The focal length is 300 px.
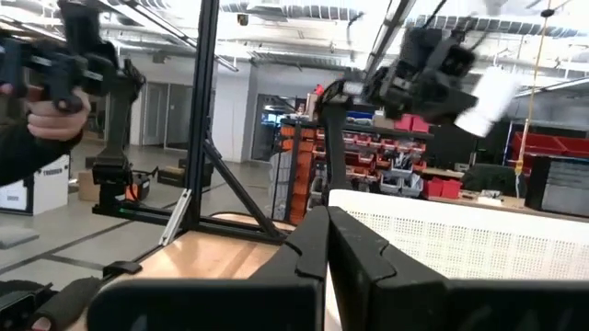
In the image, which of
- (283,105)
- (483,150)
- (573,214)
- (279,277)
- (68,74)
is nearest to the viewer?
(279,277)

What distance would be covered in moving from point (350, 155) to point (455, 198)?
2.514 ft

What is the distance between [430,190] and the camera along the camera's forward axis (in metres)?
2.02

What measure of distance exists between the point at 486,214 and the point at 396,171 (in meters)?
1.75

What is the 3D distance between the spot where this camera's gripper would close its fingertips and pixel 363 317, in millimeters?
48

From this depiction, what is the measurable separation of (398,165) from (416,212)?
5.733ft

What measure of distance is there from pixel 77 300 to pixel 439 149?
11.450ft

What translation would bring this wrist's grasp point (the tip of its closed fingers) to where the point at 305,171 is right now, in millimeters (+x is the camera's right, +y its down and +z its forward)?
(64, 16, 2357)

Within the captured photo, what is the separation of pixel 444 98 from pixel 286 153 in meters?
2.11

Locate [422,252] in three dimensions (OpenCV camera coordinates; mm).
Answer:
(159, 107, 373)

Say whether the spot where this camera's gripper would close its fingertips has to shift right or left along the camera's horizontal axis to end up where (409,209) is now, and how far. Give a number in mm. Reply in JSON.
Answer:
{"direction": "right", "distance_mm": 132}

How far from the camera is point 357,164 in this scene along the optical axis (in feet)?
7.26

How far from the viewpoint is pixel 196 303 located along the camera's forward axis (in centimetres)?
3.4

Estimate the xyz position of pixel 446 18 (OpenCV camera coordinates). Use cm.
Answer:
(157.2, -155.0, 308.8)

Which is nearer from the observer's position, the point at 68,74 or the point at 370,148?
the point at 68,74

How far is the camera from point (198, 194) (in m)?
0.74

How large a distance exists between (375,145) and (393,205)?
1799 mm

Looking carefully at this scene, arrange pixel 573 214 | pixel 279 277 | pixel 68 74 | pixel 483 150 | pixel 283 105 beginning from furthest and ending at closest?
pixel 283 105, pixel 483 150, pixel 573 214, pixel 68 74, pixel 279 277

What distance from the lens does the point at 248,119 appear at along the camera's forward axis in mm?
4511

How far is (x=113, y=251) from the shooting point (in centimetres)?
210.4

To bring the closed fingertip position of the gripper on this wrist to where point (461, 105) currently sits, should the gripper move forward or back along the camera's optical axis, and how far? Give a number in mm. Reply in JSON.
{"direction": "forward", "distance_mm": 275}

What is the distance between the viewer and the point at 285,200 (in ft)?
8.22

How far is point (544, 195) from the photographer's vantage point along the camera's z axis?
1.85m

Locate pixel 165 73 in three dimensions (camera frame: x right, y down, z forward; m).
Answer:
(-1.960, -1.412, 4.449)

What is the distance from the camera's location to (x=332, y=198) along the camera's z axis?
1.254 ft

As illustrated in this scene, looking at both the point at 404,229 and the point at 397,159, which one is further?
the point at 397,159

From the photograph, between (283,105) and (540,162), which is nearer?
(540,162)
